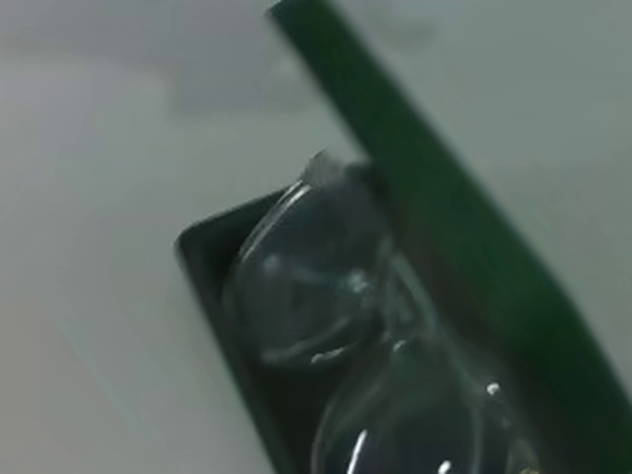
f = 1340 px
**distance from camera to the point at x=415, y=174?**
31.5 centimetres

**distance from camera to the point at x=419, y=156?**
31.7 centimetres

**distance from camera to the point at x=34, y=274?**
44.7 centimetres

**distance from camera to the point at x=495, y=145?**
43.9 centimetres

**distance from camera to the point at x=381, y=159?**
32.3 centimetres

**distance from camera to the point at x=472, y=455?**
32.4 centimetres

